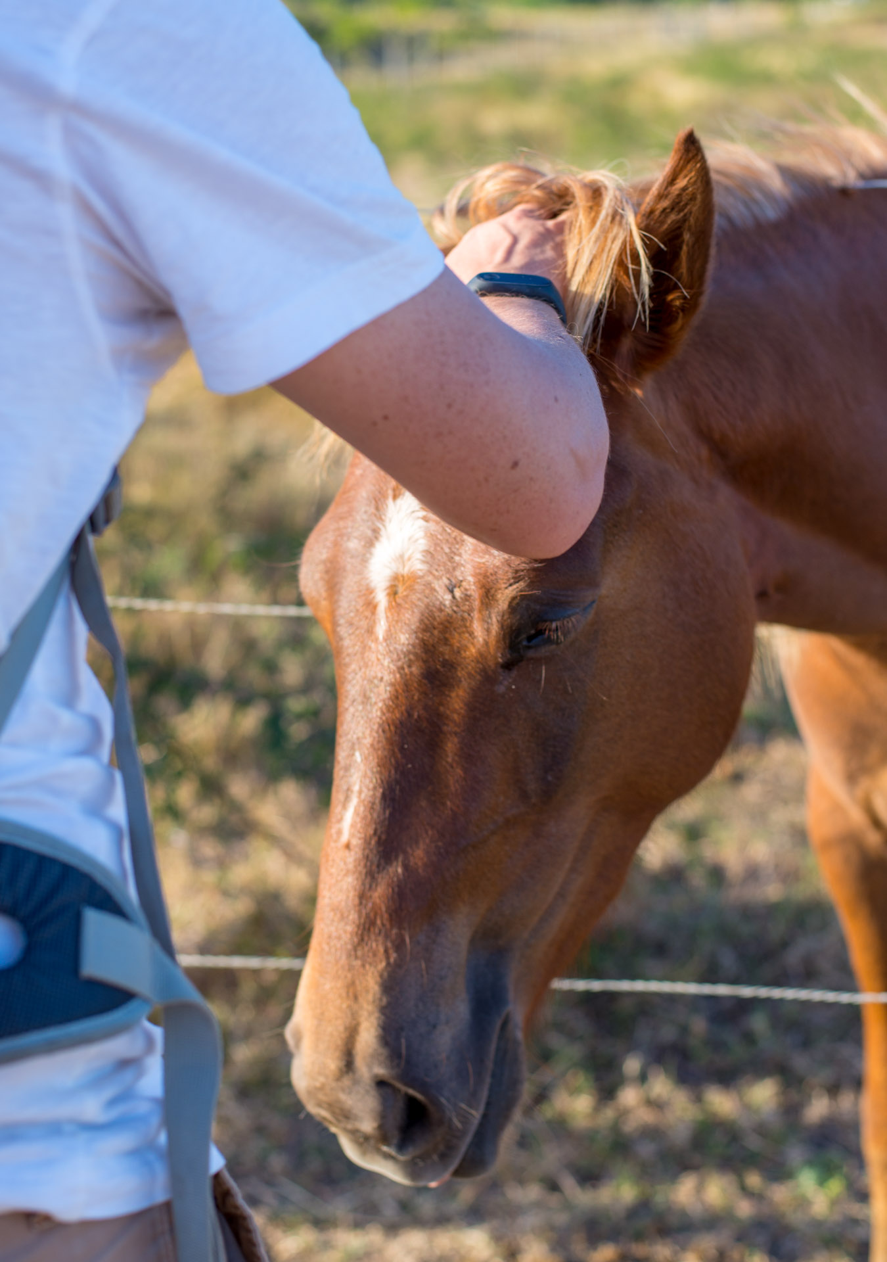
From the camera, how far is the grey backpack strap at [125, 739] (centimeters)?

I'd estimate 95 centimeters.

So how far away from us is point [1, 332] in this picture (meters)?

0.73 meters from the camera.

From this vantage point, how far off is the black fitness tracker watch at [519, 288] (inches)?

40 inches from the camera.

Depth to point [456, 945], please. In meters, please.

Its depth is about 1.12 meters.

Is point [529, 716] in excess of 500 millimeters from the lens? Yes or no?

Yes.

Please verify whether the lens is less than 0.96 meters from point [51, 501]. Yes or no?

Yes.

